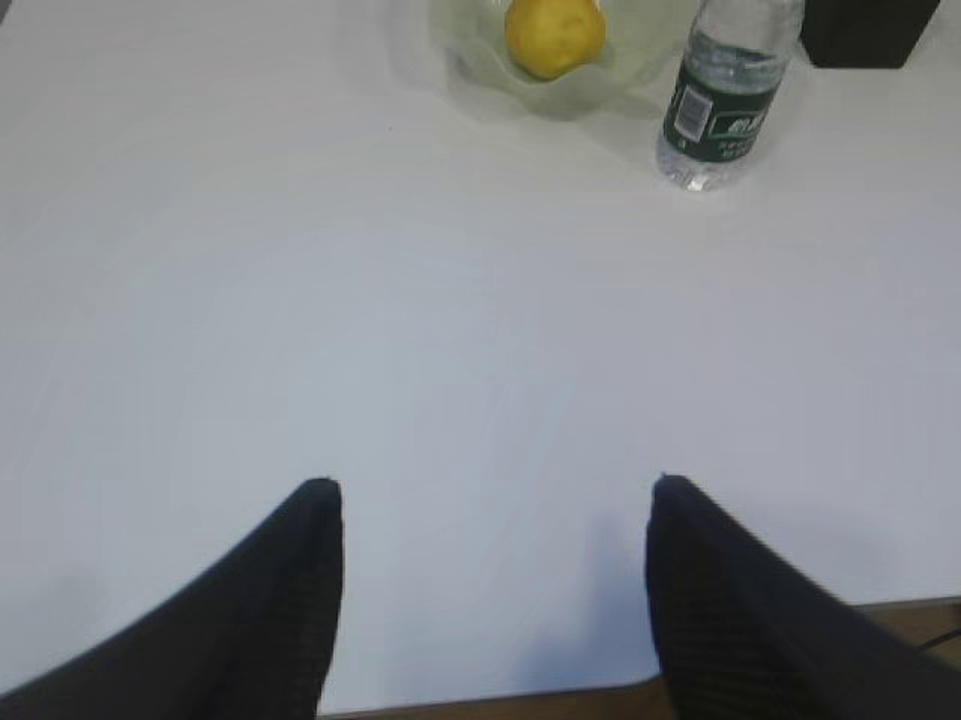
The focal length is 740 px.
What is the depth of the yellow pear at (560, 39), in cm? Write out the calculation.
True size ~ 7.1 cm
Edge pixels: (506, 39), (604, 39)
Apparent size = 604 - 506 = 98 px
Distance = focal length * true size / apparent size = 740 * 7.1 / 98 = 53.6 cm
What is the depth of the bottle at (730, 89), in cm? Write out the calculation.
True size ~ 5.7 cm
Edge pixels: (680, 73), (771, 103)
Apparent size = sqrt((771 - 680)**2 + (103 - 73)**2) = 96 px
Distance = focal length * true size / apparent size = 740 * 5.7 / 96 = 43.9 cm
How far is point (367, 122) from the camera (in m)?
0.533
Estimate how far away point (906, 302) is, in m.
0.453
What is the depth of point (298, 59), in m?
0.570
